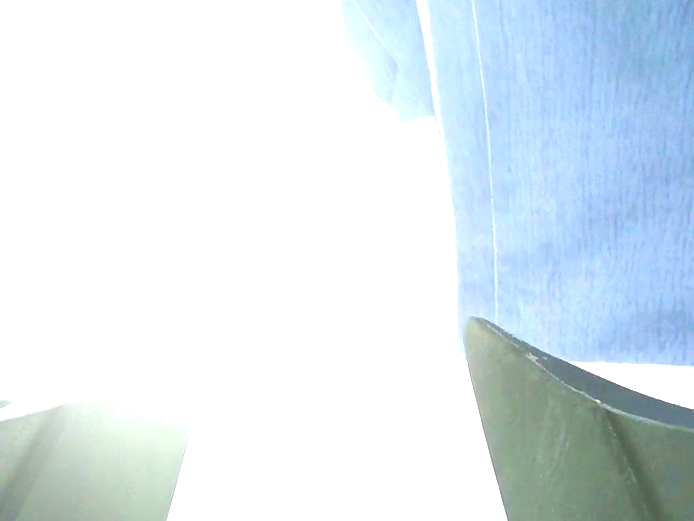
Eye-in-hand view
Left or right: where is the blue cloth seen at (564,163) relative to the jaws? Right
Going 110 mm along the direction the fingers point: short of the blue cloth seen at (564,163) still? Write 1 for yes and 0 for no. 0
